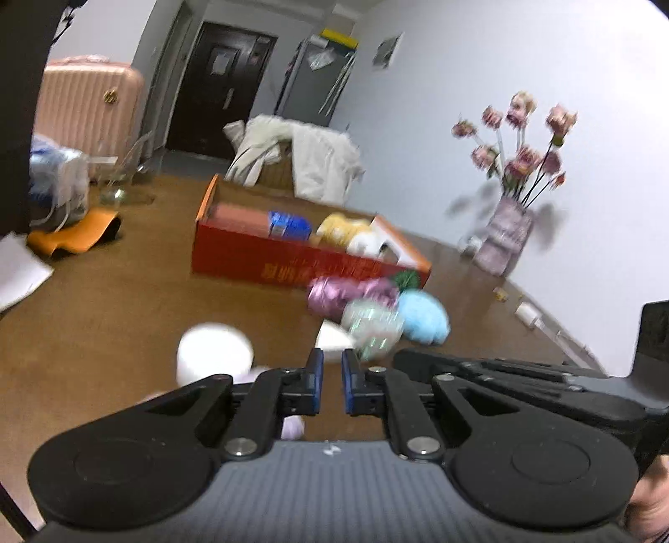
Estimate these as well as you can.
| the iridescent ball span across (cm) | 6 |
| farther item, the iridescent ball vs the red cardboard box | red cardboard box |
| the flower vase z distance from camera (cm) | 83 |
